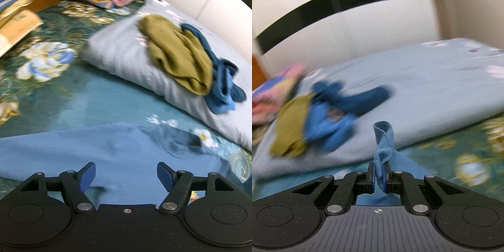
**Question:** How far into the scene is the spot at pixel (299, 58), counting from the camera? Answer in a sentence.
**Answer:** The picture puts the spot at pixel (299, 58) at a depth of 135.3 cm.

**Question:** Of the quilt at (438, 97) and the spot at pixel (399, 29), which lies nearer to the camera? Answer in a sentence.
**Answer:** Of the two, the quilt at (438, 97) and the spot at pixel (399, 29), the one nearest the camera is the quilt at (438, 97).

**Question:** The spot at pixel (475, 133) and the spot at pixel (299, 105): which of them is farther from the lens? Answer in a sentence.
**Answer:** Given the spot at pixel (475, 133) and the spot at pixel (299, 105), the farther one from the lens is the spot at pixel (299, 105).

